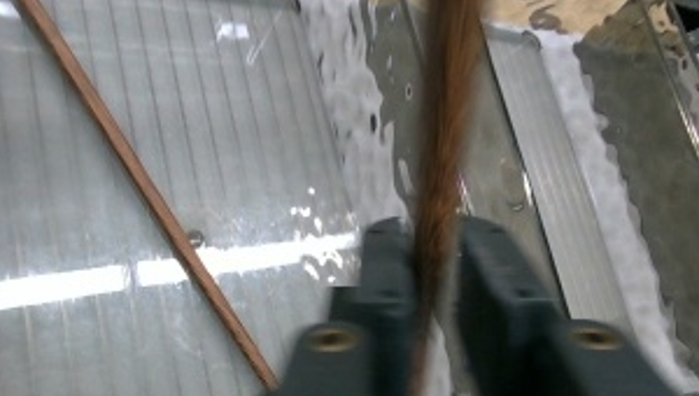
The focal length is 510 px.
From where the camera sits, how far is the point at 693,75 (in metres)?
0.309

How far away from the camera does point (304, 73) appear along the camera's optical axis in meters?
0.256

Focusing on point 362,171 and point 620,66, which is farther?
point 620,66

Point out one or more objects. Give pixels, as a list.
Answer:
- chopstick (446, 94)

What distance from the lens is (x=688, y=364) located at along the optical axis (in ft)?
0.893

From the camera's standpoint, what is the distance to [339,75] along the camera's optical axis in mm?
240

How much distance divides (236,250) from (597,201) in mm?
242

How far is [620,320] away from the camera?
30.0cm

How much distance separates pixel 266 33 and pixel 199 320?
0.141 meters

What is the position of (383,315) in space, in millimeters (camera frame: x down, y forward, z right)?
(18, 76, 5)

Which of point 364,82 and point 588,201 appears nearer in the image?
point 364,82

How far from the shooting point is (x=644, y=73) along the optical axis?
318 millimetres

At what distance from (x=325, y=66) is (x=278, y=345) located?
0.436 ft

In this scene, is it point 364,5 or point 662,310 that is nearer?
point 364,5

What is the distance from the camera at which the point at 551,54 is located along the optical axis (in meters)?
0.360

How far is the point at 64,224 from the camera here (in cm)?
18.5

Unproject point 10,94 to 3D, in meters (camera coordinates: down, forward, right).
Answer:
(-0.037, 0.194, -0.122)

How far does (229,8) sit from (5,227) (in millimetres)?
137
